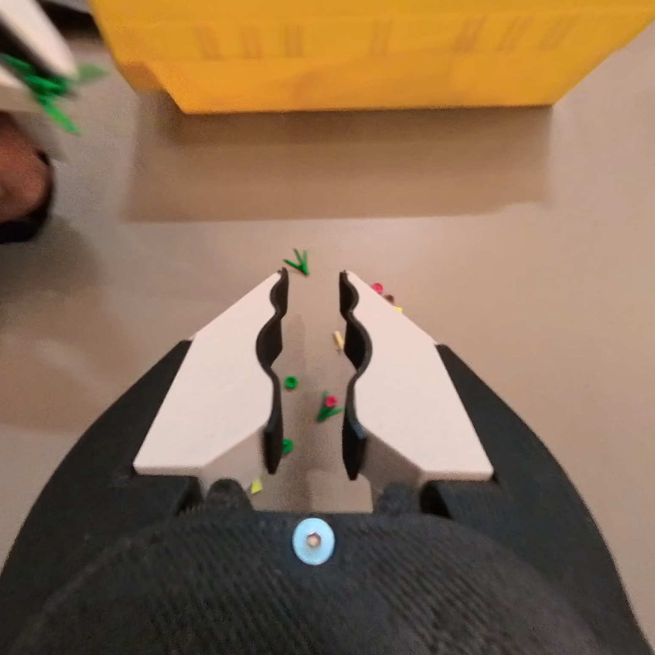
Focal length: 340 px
Prompt: What depth would a depth sensor at the camera report for the surface at (414, 92)? No need to be exact. Tell me briefly.
Response: It's 9 inches away.

Prompt: Less than 1 inch between the lens and the surface at (518, 482)? Answer yes or no.
Response: no

Prompt: Camera distance of the surface at (127, 254)? No need to be exact. Tell me briefly.
Response: Approximately 9 inches.

Prompt: closer to camera: the surface at (307, 36) or the surface at (309, 189)? Tell me briefly.
Response: That would be the surface at (307, 36).

Prompt: If I'm looking through this camera, how far away is the surface at (611, 328)? No need to be exact. Tell me briefly.
Response: 9 inches from the camera.

